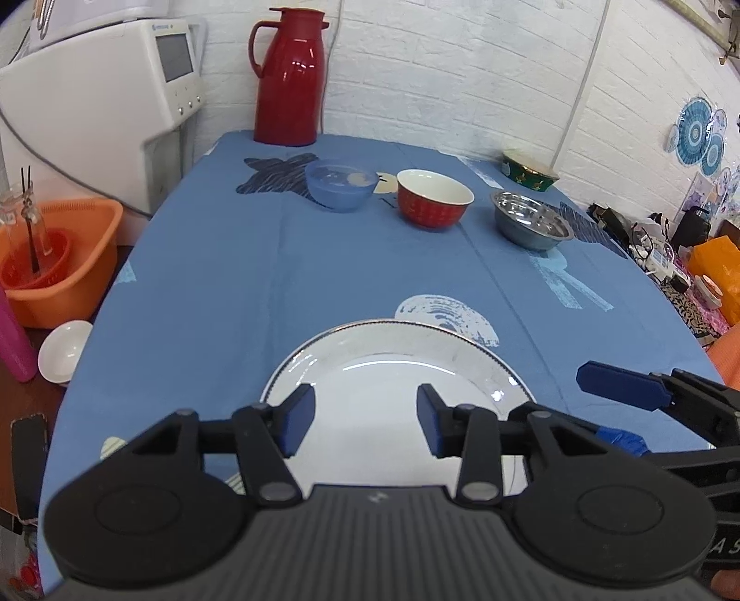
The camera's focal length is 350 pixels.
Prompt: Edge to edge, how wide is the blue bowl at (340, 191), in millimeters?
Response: 94 mm

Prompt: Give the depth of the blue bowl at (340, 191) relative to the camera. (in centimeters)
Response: 42.1 cm

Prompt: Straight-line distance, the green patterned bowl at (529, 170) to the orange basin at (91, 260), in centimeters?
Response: 90.7 cm

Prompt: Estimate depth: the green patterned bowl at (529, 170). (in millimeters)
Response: 734 mm

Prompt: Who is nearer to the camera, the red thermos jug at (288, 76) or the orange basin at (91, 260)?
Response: the orange basin

